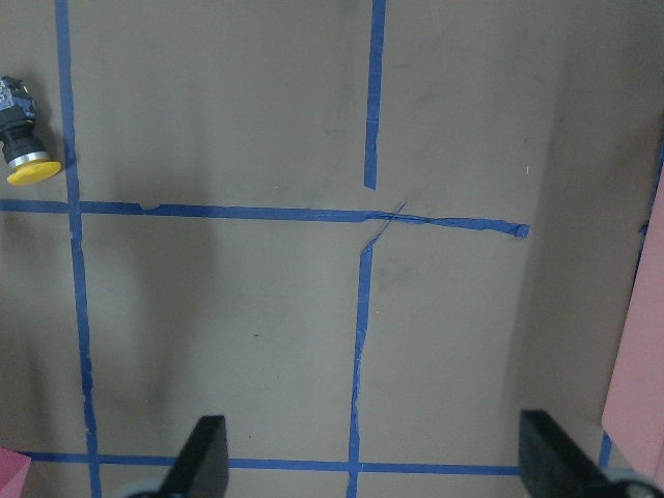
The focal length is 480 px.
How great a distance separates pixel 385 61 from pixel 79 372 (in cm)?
37.5

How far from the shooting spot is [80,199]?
1.300ft

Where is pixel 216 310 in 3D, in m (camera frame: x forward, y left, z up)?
(0.418, 0.101, -0.052)

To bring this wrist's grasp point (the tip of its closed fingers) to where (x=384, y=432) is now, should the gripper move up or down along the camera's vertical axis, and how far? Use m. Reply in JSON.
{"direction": "down", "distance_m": 0.110}

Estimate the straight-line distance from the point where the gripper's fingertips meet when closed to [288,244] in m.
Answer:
0.258

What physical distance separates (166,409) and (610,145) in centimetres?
44.4

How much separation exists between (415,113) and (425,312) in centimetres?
16.8

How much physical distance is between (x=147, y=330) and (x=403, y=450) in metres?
0.258

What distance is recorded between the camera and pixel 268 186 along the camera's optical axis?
1.294 feet

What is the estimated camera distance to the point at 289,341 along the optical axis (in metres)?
0.425

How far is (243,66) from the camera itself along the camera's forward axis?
1.226 ft

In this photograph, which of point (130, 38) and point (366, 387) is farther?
point (366, 387)

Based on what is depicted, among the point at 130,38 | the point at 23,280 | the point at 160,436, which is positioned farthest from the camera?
the point at 160,436

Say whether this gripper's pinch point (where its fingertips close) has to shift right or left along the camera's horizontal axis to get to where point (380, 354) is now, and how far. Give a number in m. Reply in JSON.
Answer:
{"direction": "right", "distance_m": 0.029}

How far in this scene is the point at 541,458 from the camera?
0.130 meters

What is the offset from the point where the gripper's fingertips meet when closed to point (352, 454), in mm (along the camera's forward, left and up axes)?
(290, -5, -133)

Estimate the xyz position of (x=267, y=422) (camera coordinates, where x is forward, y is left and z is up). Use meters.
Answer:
(0.442, 0.061, -0.158)

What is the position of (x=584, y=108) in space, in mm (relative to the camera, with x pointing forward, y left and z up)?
(382, -200, 113)

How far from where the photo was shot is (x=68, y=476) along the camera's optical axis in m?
0.453

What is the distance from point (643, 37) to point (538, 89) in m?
0.088

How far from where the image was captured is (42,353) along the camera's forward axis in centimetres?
42.6

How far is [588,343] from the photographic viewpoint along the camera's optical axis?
0.428 meters

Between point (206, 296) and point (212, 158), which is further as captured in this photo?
point (206, 296)

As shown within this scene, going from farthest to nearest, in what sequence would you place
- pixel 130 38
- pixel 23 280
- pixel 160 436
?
pixel 160 436 > pixel 23 280 > pixel 130 38

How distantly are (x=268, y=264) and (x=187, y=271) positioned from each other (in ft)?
0.227

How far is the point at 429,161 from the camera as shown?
0.391 metres
